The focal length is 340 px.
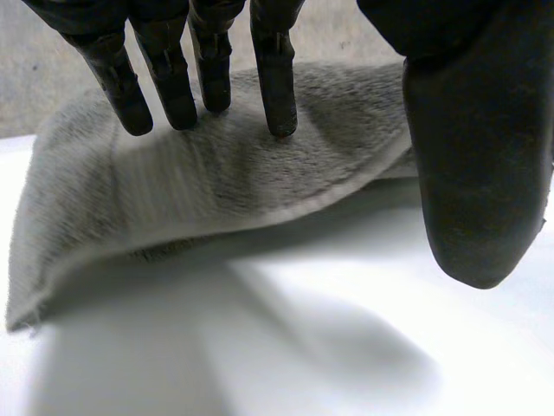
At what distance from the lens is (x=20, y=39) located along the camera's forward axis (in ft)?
1.681

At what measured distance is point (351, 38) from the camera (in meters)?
0.804

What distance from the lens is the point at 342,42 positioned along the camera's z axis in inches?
31.30

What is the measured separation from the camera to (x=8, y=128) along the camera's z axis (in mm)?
542

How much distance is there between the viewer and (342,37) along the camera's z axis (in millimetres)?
789

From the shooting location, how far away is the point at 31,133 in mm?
560

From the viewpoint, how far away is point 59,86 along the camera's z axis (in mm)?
556

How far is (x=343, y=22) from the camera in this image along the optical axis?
776 millimetres

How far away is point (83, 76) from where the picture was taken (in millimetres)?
567
